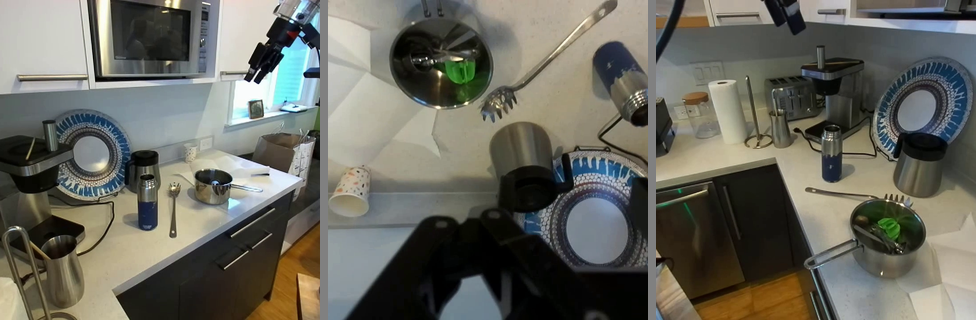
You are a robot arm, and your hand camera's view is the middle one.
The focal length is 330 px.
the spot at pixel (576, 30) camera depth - 51.4 centimeters
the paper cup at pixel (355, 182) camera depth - 69.1 centimeters
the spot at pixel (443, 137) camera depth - 67.7 centimeters
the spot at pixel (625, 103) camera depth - 45.2 centimeters
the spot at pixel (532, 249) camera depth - 9.6 centimeters
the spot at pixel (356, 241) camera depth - 72.4 centimeters
